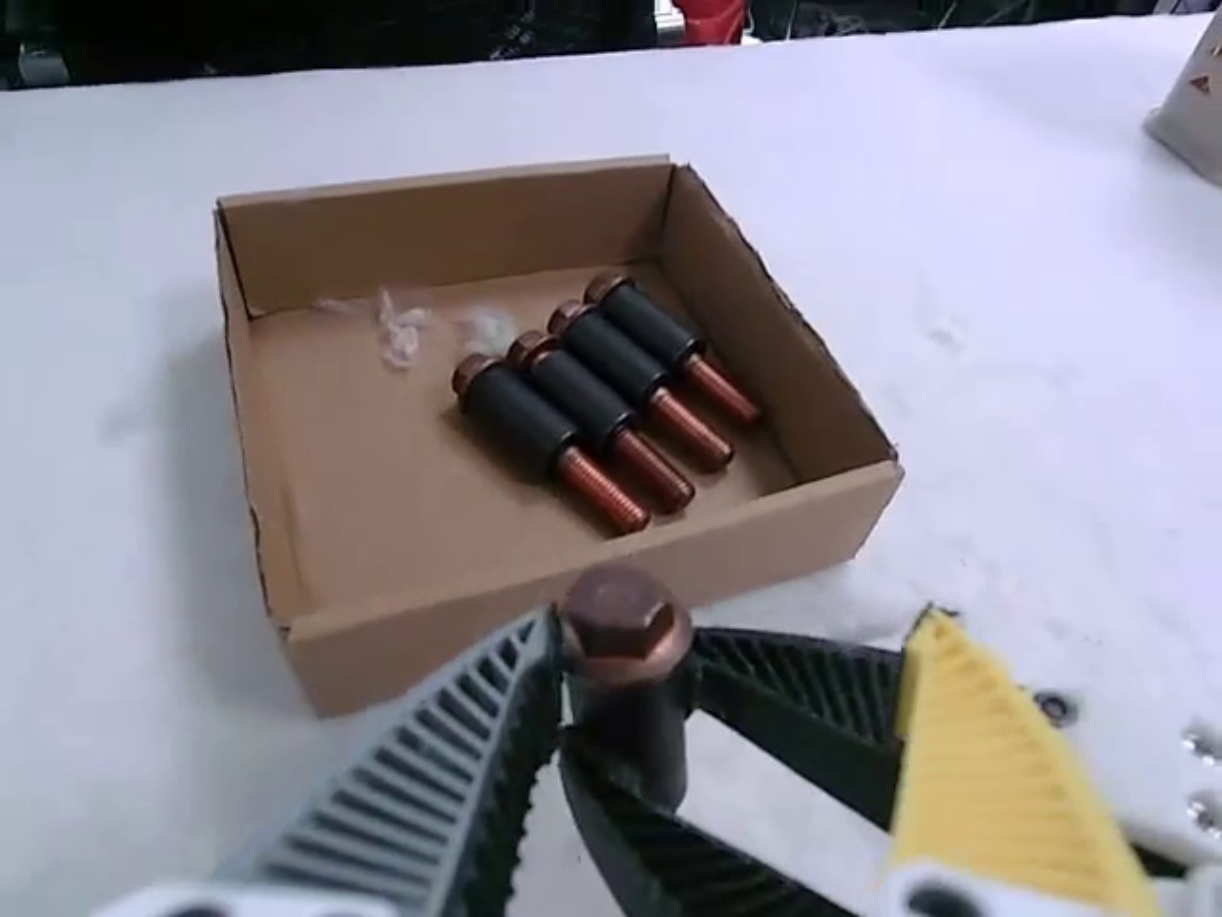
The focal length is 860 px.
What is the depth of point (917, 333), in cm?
33.2
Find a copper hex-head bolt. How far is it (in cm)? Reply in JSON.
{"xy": [621, 300], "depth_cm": 29.2}
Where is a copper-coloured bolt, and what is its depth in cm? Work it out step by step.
Location: (493, 396)
Opposite edges: (531, 468), (570, 423)
Apparent size = √((570 − 531)² + (468 − 423)²) = 60 px
Physical size ≈ 1.8 cm
Distance from the camera = focal length × physical size / apparent size = 860 × 1.8 / 60 = 25.8 cm
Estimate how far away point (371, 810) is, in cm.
8.9
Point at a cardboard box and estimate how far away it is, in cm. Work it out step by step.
Location: (401, 543)
Opposite edges: (244, 468), (789, 303)
Apparent size = √((789 − 244)² + (468 − 303)²) = 569 px
Physical size ≈ 16.3 cm
Distance from the camera = focal length × physical size / apparent size = 860 × 16.3 / 569 = 24.6 cm
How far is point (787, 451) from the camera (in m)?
0.272
